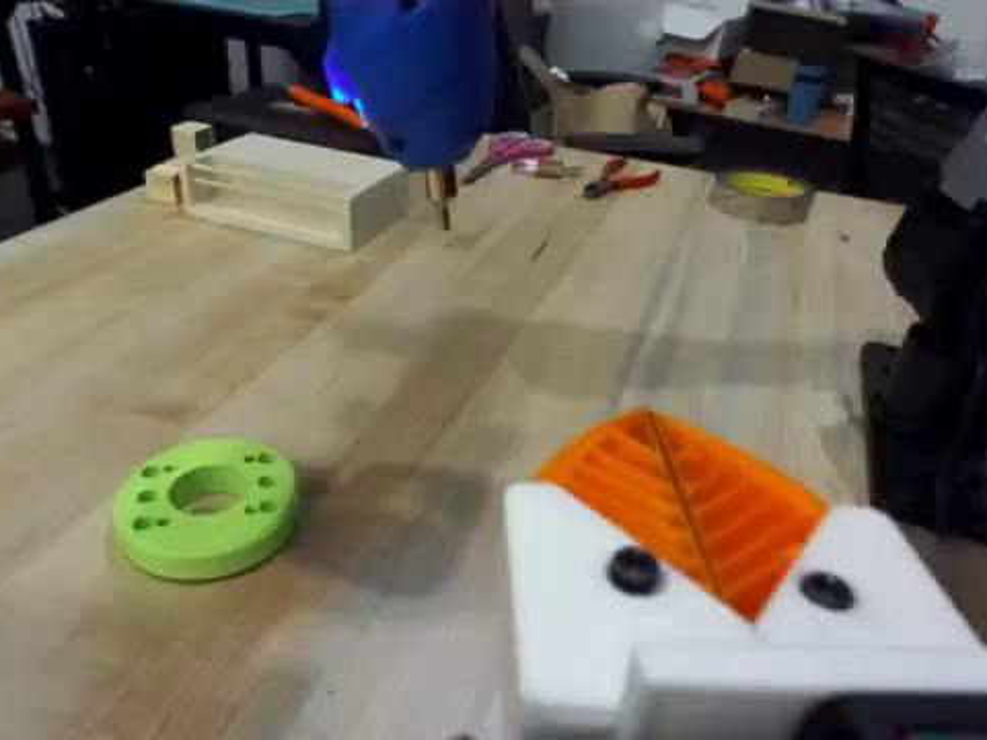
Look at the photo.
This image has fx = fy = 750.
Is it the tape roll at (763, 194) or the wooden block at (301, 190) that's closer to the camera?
wooden block
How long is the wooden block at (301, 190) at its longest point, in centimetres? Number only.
21.4
